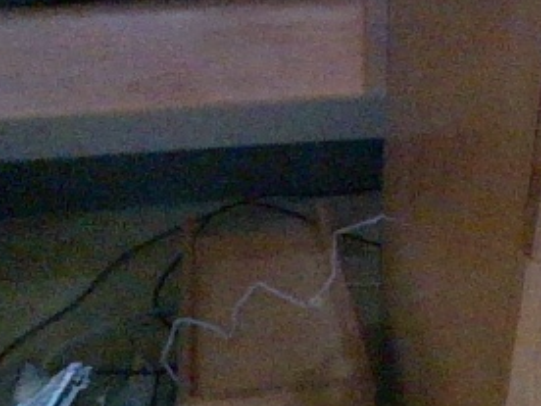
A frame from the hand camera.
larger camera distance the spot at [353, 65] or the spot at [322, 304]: spot at [322, 304]
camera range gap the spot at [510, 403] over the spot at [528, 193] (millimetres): 75
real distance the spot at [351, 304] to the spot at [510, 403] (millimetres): 536
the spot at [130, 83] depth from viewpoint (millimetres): 374
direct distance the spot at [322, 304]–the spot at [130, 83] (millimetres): 716
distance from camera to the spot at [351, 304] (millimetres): 1057
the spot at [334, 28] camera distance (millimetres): 394
